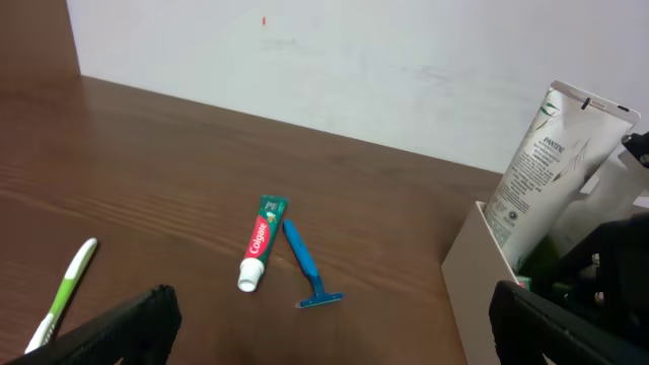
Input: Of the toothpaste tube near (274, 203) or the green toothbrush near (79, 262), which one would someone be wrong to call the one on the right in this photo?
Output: The green toothbrush
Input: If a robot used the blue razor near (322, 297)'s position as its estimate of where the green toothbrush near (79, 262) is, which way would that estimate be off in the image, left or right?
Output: Right
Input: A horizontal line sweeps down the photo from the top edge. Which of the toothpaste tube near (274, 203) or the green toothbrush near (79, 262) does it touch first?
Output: The toothpaste tube
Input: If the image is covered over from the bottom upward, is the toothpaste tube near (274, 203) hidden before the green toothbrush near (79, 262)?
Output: No
